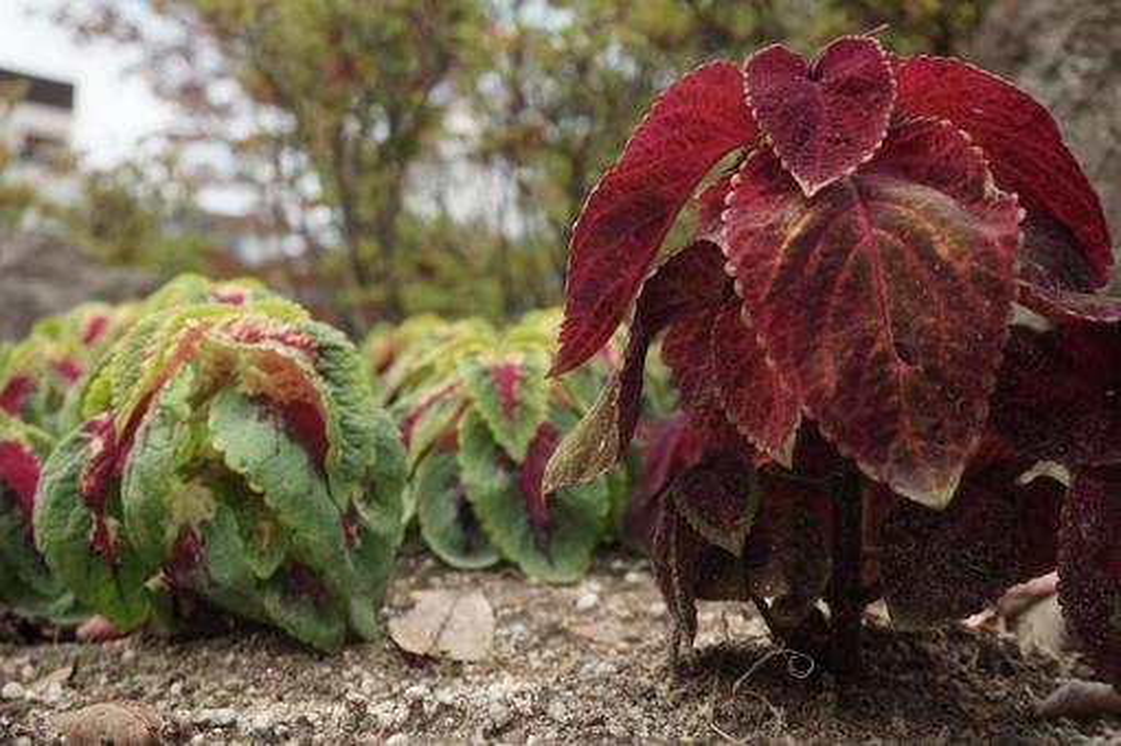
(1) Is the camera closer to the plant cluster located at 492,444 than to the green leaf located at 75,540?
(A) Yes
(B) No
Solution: B
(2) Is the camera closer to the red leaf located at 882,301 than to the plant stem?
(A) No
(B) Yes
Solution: B
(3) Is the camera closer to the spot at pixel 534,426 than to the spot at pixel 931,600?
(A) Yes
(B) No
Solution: B
